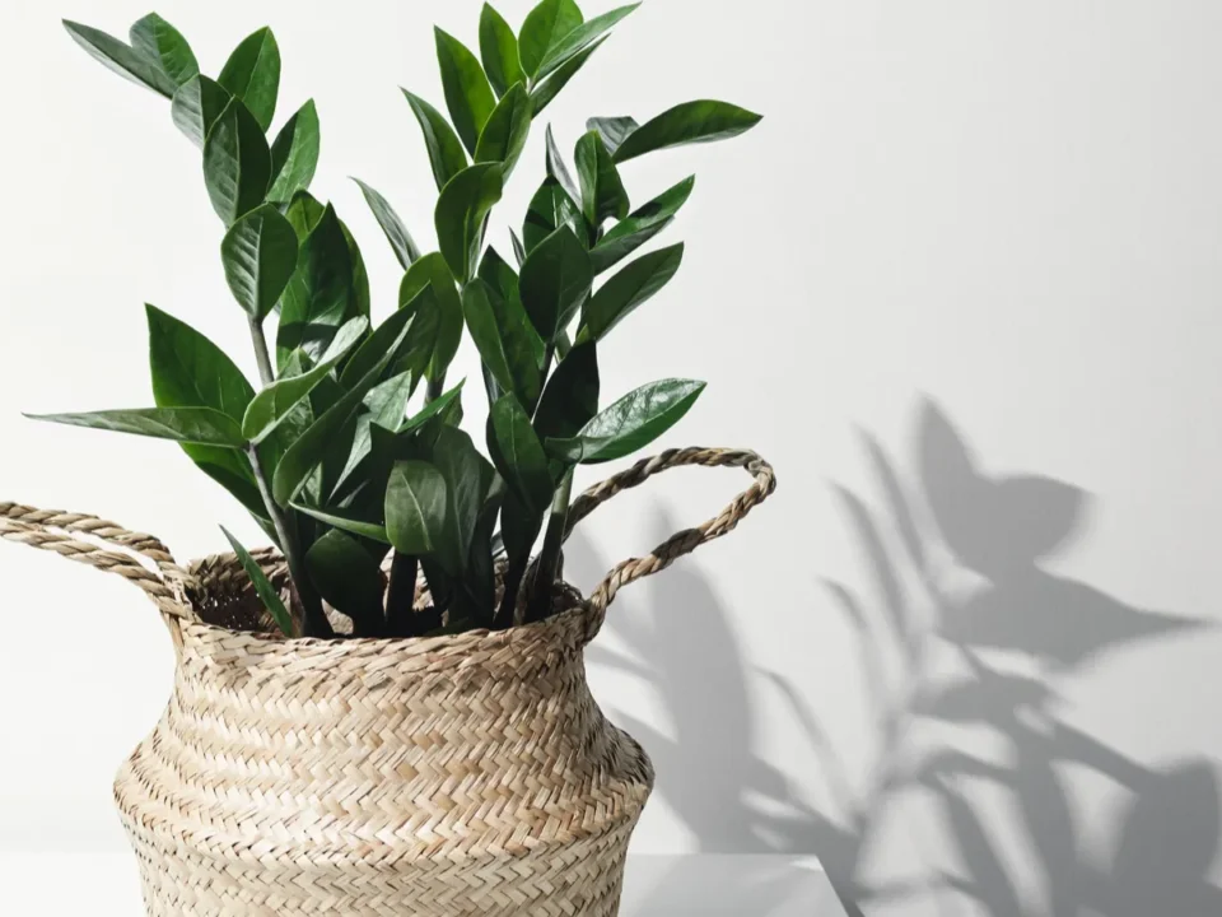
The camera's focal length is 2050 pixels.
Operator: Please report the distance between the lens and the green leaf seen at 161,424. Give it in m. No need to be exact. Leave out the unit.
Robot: 0.9
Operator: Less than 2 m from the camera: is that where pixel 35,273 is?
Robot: yes
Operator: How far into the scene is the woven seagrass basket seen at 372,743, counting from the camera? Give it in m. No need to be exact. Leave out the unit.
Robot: 0.9
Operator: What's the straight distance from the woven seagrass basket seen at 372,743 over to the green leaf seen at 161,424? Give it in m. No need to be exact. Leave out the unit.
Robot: 0.2
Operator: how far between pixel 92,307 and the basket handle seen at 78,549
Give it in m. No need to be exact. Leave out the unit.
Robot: 0.4
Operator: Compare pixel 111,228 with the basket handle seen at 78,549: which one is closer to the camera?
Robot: basket handle seen at 78,549
